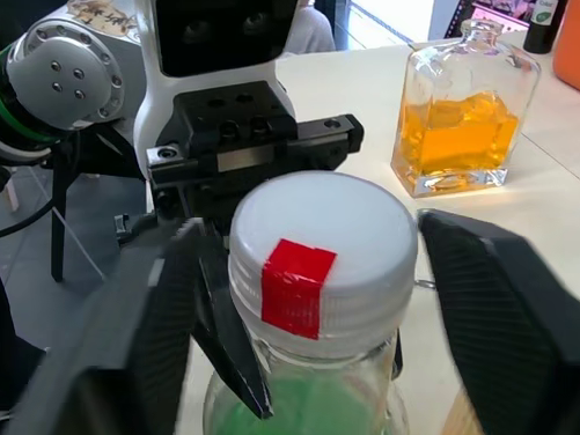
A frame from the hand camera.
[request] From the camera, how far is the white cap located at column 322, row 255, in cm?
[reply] 7.9
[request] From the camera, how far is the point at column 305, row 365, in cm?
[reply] 8.9
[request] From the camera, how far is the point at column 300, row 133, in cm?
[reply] 15.2
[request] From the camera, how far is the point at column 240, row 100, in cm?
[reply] 15.5
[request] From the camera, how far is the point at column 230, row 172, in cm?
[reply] 14.7
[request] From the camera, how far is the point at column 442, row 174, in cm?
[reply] 39.4
